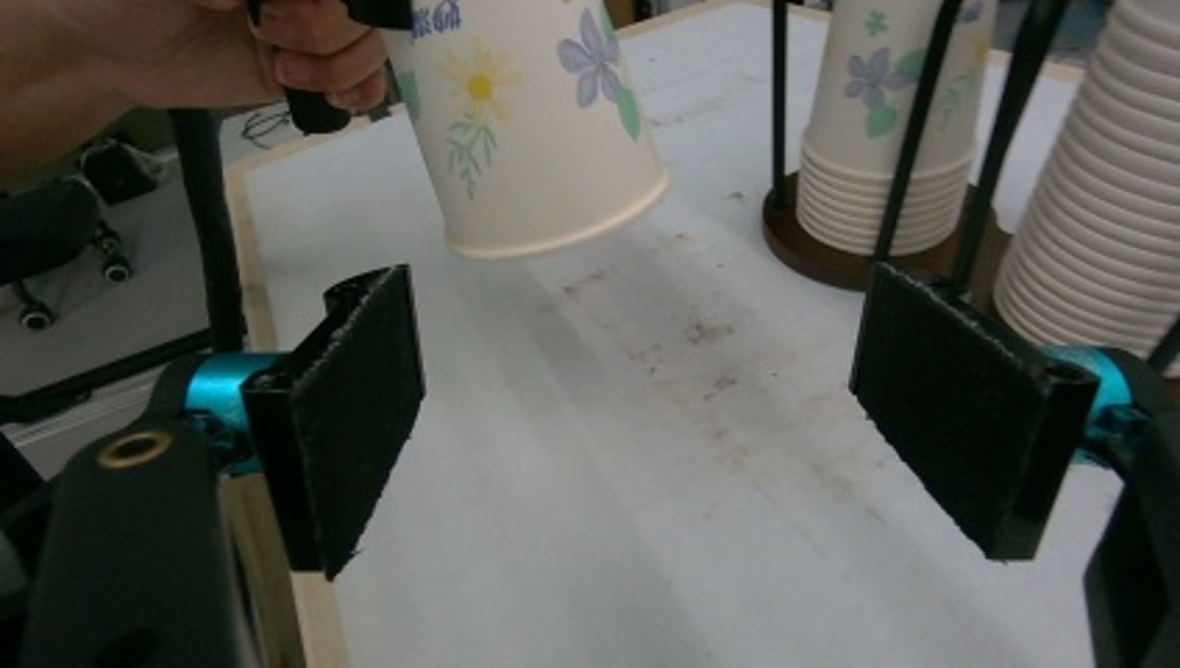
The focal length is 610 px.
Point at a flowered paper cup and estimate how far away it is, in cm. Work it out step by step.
Pixel: (546, 168)
Edges: (420, 145), (627, 80)
Span in pixels = sqrt((627 - 420)^2 + (145 - 80)^2) = 217 px
Physical span: about 5.6 cm
Depth = focal length * physical span / span in pixels = 610 * 5.6 / 217 = 15.7 cm
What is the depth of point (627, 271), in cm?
31.1
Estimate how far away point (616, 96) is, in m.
0.153
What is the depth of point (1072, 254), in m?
0.196
